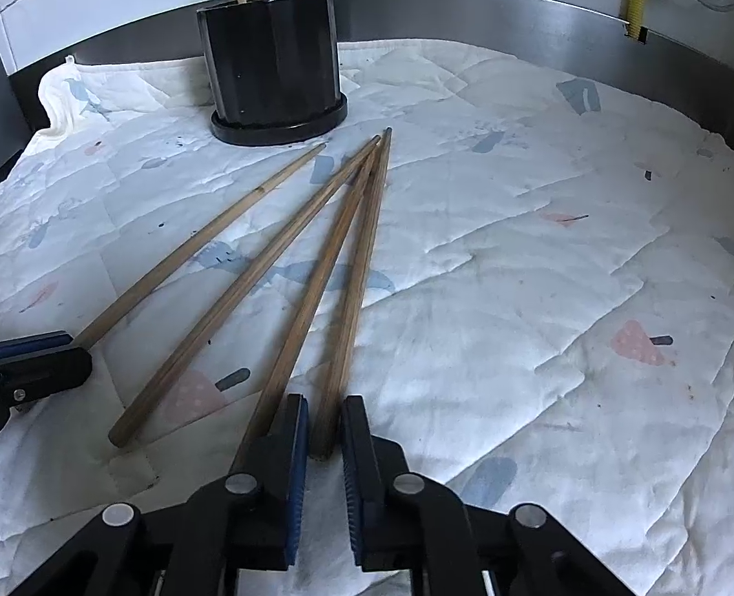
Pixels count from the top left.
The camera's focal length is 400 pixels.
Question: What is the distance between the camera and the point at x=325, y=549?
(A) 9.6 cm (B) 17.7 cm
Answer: A

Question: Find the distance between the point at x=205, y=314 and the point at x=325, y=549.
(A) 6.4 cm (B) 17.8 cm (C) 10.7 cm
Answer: C

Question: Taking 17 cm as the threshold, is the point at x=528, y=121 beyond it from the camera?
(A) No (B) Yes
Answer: B

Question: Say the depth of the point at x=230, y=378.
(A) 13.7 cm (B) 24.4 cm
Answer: A

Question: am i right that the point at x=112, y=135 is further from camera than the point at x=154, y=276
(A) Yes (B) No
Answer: A

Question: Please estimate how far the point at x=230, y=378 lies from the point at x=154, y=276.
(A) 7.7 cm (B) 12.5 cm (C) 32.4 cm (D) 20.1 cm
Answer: A

